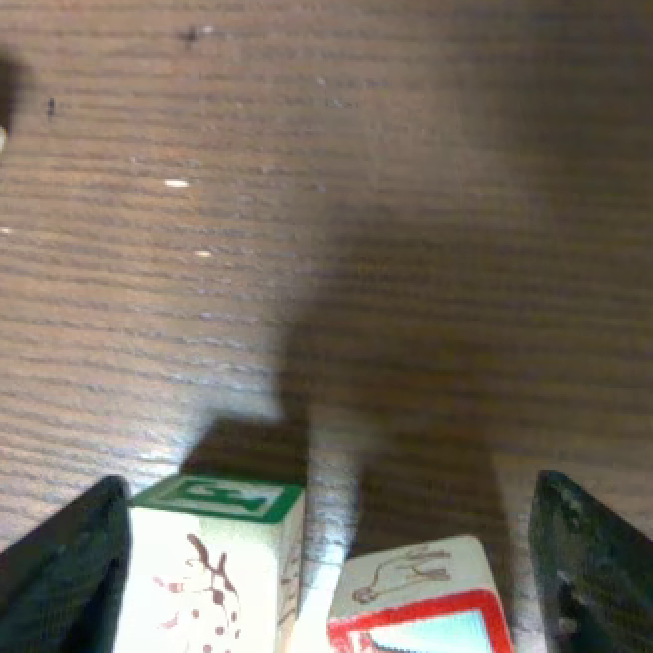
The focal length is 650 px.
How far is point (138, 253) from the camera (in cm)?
15.0
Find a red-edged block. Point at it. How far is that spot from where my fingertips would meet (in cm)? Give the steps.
Where the fingertips would meet: pixel (319, 531), depth ≈ 9.5 cm
Red-edged block: pixel (417, 598), depth ≈ 11.1 cm
Forward = object depth - fingertip depth = 11.1 - 9.5 = 1.6 cm
Right of the fingertips ≈ 1.7 cm
Down from the fingertips ≈ 1.8 cm
Distance = sqrt(forward^2 + right^2 + down^2) = sqrt(1.6^2 + 1.7^2 + 1.8^2) = 2.9 cm
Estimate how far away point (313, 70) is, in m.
0.147
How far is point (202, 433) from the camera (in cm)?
14.4
